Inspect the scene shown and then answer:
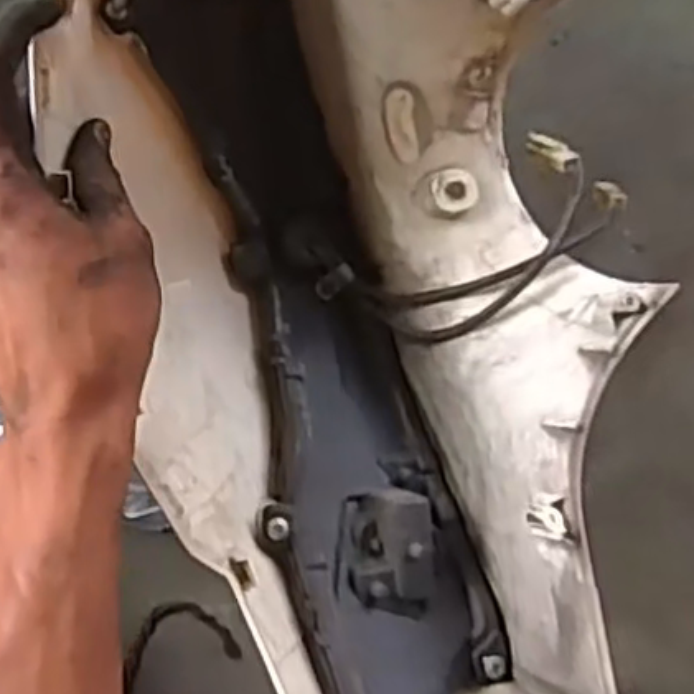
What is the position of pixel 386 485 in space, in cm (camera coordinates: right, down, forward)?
(1.6, 6.0, 45.8)

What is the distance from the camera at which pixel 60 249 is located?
342 millimetres

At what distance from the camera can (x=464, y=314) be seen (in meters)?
0.46

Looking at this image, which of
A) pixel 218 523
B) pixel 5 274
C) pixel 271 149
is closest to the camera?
pixel 5 274

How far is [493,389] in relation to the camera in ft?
1.45

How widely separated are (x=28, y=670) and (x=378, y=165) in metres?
0.27

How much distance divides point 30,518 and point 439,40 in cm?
26.2

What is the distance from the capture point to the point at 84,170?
1.281ft

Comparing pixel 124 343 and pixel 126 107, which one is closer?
pixel 124 343

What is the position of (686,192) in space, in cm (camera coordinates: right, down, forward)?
(18.0, -8.5, 57.3)

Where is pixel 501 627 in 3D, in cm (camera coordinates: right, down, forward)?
(6.1, 11.4, 43.8)

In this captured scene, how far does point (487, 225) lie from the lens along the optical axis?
1.564 feet

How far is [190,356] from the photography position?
1.492ft

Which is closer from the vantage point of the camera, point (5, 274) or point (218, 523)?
point (5, 274)

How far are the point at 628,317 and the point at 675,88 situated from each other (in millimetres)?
198

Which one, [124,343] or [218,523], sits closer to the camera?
[124,343]

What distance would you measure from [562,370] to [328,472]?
10.7cm

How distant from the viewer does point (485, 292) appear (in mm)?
457

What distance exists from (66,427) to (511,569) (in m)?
0.20

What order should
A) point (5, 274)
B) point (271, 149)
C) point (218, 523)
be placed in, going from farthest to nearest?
1. point (271, 149)
2. point (218, 523)
3. point (5, 274)

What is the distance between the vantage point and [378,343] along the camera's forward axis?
50.5 centimetres

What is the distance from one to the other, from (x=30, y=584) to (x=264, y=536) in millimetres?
112

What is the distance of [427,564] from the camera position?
1.394ft
